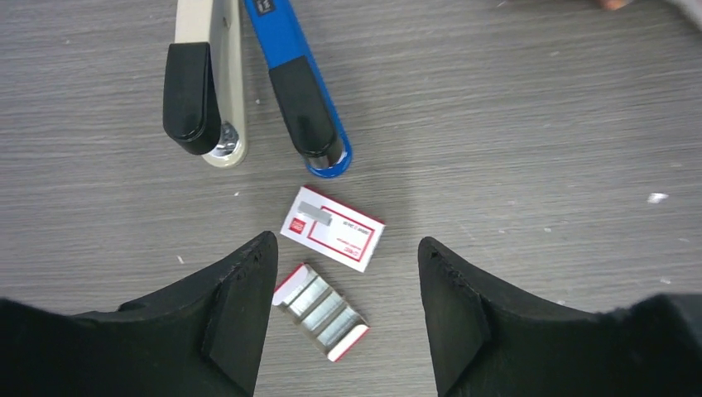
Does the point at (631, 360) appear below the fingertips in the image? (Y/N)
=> Y.
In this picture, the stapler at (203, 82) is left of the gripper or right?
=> Left.
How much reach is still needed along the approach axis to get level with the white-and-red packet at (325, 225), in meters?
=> 0.073 meters.
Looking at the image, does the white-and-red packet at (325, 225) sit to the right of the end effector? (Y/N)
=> N.
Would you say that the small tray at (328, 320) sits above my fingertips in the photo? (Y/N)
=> N.
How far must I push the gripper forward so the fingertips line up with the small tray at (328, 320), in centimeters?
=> 2.3 centimeters.
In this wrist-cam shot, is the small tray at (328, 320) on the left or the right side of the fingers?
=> Left.
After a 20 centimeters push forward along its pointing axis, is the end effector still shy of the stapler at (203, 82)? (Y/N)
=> N.
